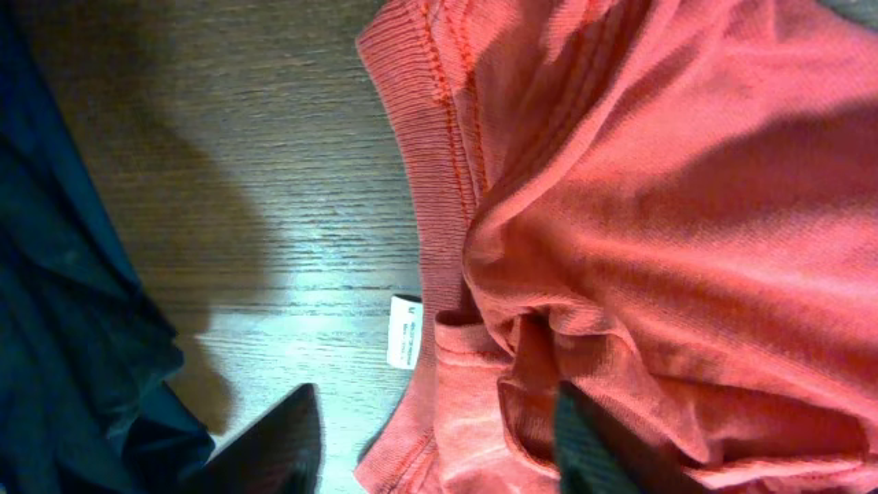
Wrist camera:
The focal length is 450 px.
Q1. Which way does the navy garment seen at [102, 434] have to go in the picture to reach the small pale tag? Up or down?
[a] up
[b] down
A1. [a]

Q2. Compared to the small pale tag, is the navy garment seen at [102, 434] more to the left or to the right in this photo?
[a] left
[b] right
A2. [a]

